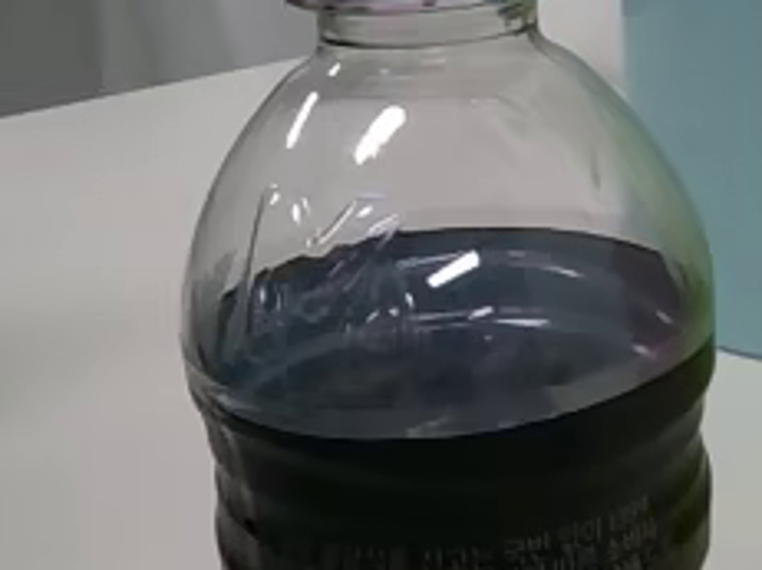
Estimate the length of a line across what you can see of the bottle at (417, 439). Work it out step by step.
Actual size ≈ 6.0 cm
Edges: (209, 439), (700, 439)
Apparent size = 700 − 209 = 491 px
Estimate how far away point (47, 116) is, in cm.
82.5
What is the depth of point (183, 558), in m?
0.346
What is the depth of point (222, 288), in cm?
15.0
